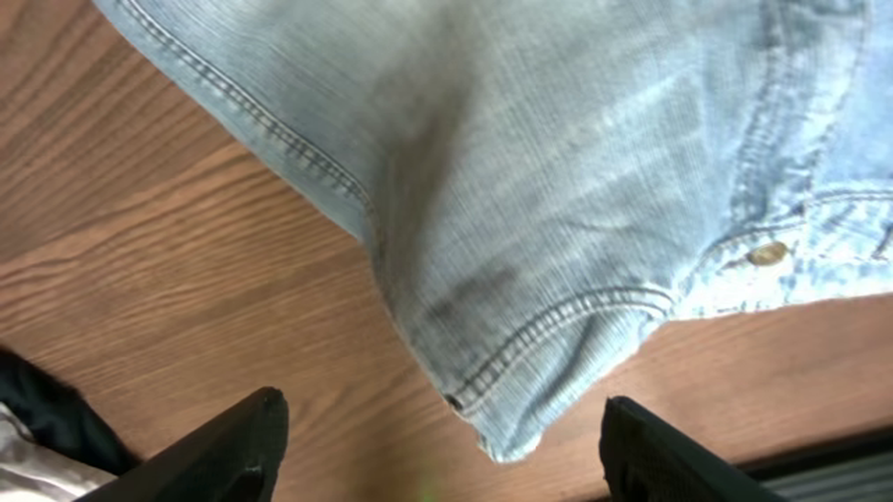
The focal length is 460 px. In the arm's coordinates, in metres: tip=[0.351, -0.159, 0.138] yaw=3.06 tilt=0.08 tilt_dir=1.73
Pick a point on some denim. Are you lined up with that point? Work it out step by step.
Denim: at (563, 151)
Spot straight below the gripper: (441, 170)
Gap right in the picture ≈ 0.050 m
Gap up in the picture ≈ 0.019 m
Picture right, in the arm's axes = (cos(yaw), sin(yaw)) = (cos(3.06), sin(3.06)) = (-0.997, 0.082)
Picture up, in the arm's axes = (-sin(yaw), cos(yaw)) = (-0.082, -0.997)
Move = gap right × picture right + gap up × picture up = 0.050 × (-0.997, 0.082) + 0.019 × (-0.082, -0.997) = (-0.051, -0.015) m
Target = tip + move = (0.351, -0.159) + (-0.051, -0.015) = (0.300, -0.174) m
Distance to move = √((-0.051)² + (-0.015)²) = 0.053 m
Lined up (within 0.02 m)? 0.053 ≥ 0.02, so no
